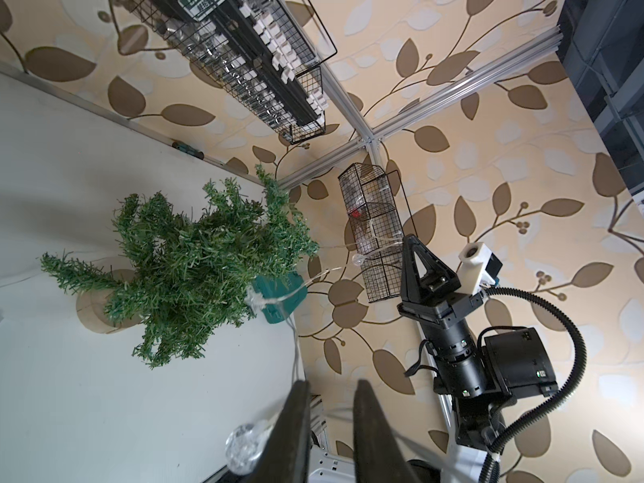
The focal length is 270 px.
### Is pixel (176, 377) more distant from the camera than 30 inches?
No.

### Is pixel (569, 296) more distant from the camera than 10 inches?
Yes.

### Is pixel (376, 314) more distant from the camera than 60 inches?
No.

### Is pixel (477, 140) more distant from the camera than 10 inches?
Yes.

